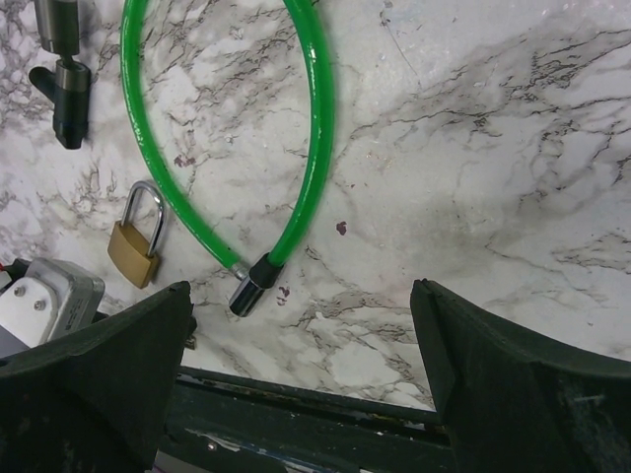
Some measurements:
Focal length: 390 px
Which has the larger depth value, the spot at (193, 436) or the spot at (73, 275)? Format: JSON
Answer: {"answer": "spot at (193, 436)"}
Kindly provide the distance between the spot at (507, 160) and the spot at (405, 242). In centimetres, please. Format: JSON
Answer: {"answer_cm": 7.3}
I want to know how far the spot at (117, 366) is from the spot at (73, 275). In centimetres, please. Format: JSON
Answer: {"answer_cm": 15.5}
